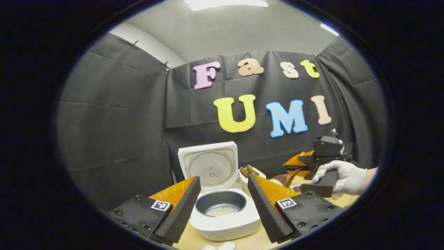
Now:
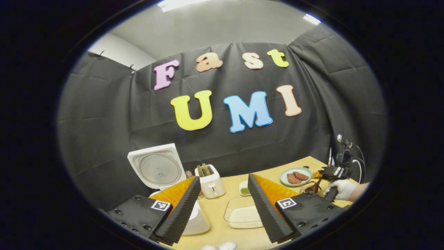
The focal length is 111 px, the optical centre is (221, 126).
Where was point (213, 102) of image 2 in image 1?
[256, 106]
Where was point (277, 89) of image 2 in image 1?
[311, 98]
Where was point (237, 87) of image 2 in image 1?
[277, 94]
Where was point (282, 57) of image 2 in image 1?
[313, 67]
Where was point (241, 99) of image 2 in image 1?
[282, 106]
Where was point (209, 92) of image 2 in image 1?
[253, 97]
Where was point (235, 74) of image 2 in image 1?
[275, 82]
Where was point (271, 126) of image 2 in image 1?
[306, 133]
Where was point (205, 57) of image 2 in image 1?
[246, 62]
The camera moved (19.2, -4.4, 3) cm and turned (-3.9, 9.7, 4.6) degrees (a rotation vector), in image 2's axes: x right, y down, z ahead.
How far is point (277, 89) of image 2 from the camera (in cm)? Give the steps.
Same point in image 1: (311, 98)
Lens distortion: too large to triangulate
Depth ≈ 81.9 cm
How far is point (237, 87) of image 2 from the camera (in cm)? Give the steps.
Same point in image 1: (277, 94)
Lens distortion: too large to triangulate
Depth ≈ 86.5 cm
